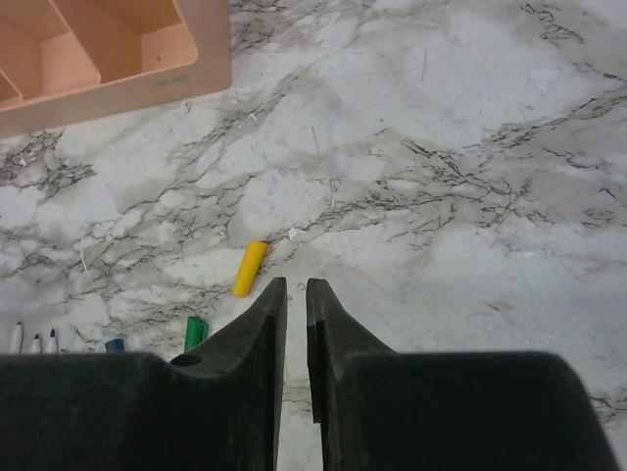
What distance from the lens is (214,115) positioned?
0.953 ft

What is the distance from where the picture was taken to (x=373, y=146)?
0.250 metres

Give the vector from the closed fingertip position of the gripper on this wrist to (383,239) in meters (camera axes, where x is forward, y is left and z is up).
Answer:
(0.097, -0.050, 0.017)

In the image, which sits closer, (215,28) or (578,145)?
(578,145)

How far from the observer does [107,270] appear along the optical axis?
0.317m

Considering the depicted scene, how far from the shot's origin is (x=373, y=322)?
0.246 meters

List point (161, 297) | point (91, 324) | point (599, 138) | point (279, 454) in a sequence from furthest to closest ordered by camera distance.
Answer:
point (91, 324) > point (161, 297) > point (279, 454) > point (599, 138)

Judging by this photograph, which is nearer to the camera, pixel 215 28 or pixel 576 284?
pixel 576 284

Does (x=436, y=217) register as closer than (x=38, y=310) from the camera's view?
Yes

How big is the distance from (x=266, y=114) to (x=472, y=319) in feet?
0.634

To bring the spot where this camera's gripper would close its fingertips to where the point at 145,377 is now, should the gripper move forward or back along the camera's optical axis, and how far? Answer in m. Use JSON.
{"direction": "back", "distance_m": 0.116}

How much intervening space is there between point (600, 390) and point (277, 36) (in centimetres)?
29.8

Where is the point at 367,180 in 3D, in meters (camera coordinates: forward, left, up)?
(0.251, -0.034, 0.037)

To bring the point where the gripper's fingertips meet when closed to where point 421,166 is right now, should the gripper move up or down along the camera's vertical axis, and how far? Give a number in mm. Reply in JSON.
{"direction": "up", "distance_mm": 62}

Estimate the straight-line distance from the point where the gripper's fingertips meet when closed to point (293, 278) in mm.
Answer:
116

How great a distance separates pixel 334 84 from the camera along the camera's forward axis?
0.261 m

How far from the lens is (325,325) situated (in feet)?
0.311

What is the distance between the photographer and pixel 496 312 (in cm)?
22.3

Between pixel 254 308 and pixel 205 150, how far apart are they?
0.212 m

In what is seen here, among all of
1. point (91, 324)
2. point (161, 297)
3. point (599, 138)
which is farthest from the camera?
point (91, 324)

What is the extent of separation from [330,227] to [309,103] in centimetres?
8.7

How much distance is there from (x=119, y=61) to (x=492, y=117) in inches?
10.53

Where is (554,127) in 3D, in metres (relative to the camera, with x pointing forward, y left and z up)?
(0.218, -0.136, 0.063)

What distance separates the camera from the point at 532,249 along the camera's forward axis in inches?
8.61

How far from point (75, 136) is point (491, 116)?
33.3 cm

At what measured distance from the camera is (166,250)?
0.299 metres

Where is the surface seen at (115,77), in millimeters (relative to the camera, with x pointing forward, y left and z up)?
(284, 149, 119)
